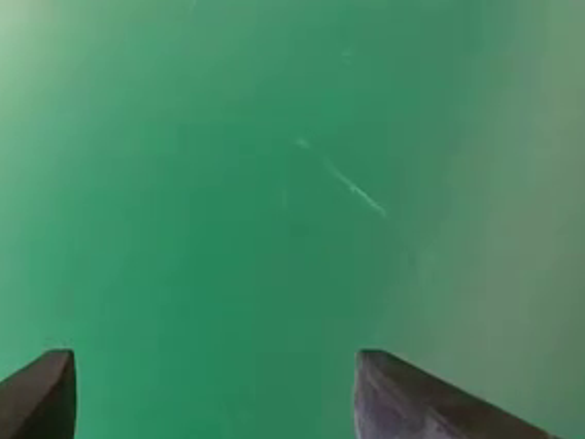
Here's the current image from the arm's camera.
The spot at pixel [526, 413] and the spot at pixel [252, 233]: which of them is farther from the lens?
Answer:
The spot at pixel [252, 233]
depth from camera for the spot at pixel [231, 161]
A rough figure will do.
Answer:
18cm
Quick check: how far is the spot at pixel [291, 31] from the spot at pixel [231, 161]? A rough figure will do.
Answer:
5cm
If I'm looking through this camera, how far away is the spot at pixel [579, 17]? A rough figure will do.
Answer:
19cm
